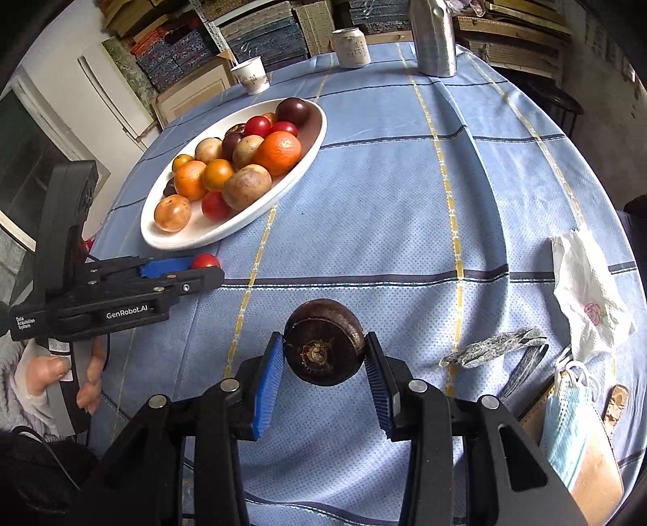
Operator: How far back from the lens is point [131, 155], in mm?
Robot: 1041 mm or so.
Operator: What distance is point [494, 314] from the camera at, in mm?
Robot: Approximately 124 mm.
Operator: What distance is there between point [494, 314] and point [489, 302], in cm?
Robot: Looks like 0.9 cm.
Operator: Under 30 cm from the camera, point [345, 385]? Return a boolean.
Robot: True
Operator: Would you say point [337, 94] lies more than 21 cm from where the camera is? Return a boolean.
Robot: True
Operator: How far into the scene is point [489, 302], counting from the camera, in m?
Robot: Roughly 0.131 m from the viewpoint.
